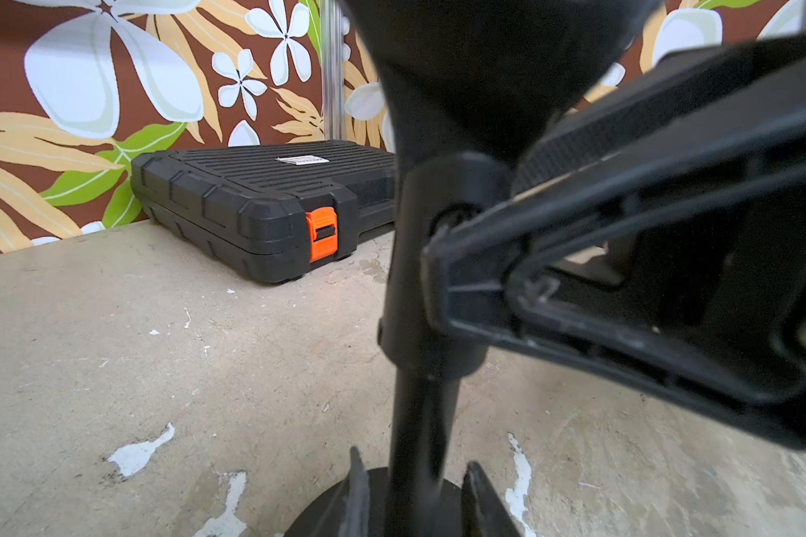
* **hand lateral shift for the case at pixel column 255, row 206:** left 15 cm
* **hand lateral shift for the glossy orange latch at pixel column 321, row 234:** left 10 cm
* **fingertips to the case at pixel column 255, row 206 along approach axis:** 24 cm
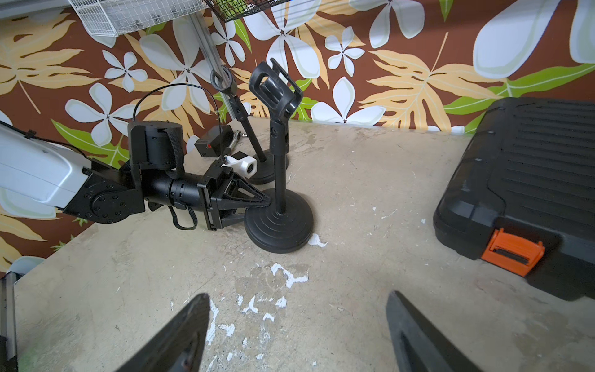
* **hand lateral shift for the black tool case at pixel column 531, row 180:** right 25 cm
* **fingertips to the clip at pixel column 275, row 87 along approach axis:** 17 cm
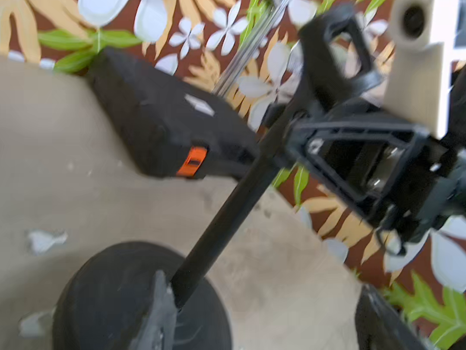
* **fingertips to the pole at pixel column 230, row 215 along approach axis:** 8 cm
